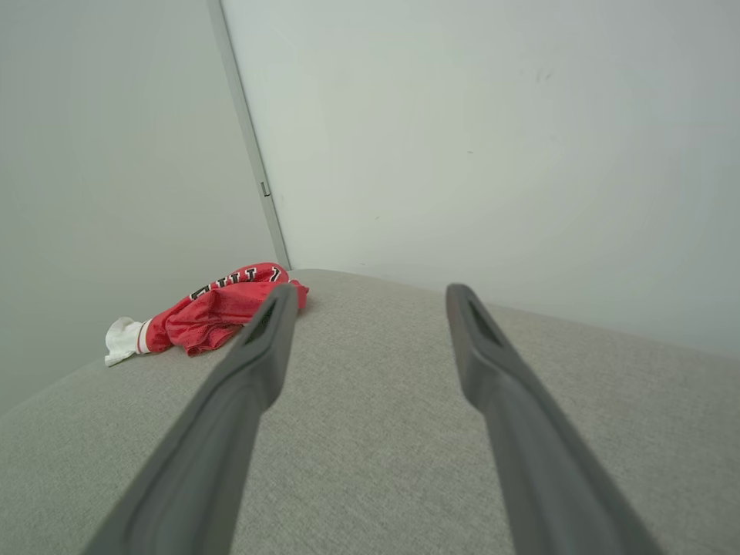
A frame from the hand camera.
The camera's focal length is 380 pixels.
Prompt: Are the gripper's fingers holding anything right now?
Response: No, the space between the fingers is empty.

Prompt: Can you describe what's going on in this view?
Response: Two grey gripper fingers reach out over a grey, fabric-like surface with pale walls behind it. Off to the left lies a crumpled red cloth with dark, white-edged lettering and a white end. The rest of the surface looks bare.

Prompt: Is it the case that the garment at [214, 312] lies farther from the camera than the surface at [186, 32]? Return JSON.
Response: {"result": false}

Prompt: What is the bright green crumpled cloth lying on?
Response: It's red, and it's on a grey surface.

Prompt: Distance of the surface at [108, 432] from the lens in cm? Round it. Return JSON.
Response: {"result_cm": 34}

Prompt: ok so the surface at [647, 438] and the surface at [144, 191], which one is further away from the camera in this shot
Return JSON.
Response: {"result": "surface at [144, 191]"}

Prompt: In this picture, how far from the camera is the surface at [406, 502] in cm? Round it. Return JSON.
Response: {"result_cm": 23}

